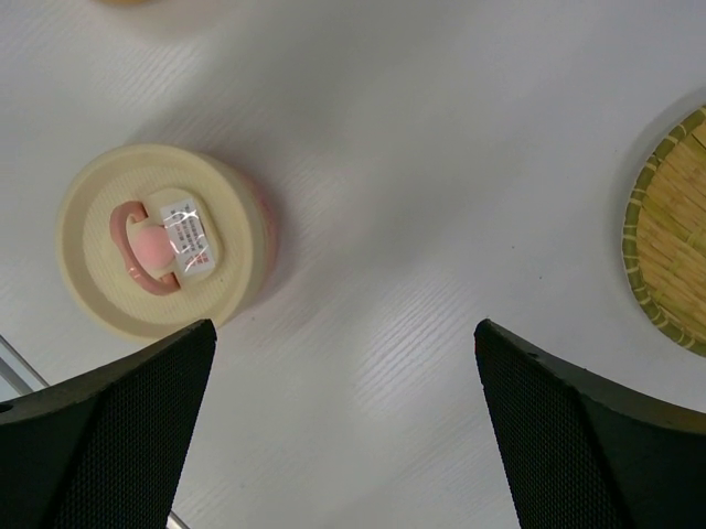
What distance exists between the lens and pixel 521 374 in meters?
0.11

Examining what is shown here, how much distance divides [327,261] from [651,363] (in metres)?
0.24

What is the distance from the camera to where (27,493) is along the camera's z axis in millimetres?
64

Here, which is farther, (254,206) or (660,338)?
(660,338)

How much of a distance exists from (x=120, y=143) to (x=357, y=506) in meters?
0.32

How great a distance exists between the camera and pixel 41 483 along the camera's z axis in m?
0.07

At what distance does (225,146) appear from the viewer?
0.969 feet

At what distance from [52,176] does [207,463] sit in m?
0.24

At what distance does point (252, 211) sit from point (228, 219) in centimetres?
1.4

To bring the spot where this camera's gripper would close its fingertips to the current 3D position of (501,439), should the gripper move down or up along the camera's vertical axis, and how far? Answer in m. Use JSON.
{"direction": "down", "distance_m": 0.029}

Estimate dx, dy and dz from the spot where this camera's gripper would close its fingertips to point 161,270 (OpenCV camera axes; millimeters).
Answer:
(-103, -19, 91)

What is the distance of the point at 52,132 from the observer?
0.30m

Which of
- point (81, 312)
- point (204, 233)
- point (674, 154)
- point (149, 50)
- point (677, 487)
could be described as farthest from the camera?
point (81, 312)

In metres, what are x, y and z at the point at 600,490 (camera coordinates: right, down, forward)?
(0.044, 0.040, 0.076)

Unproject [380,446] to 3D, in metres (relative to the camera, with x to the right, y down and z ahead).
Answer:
(0.020, 0.133, 0.321)

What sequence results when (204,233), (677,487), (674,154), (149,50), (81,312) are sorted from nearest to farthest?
1. (677,487)
2. (204,233)
3. (674,154)
4. (149,50)
5. (81,312)

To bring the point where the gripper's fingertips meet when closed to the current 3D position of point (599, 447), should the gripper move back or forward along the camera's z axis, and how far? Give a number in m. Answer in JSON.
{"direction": "back", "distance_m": 0.073}

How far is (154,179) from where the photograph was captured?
23.9 centimetres

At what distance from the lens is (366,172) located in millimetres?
294

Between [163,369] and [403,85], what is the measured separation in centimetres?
24.4

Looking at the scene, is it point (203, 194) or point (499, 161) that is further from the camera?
point (499, 161)

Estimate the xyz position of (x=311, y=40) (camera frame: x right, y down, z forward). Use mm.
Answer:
(-27, -151, 284)

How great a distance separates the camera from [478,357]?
0.485 ft

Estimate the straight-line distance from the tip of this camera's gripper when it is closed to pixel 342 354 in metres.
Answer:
0.17

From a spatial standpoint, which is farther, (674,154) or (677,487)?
(674,154)

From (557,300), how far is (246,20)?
0.28 meters

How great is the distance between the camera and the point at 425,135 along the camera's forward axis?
0.948ft
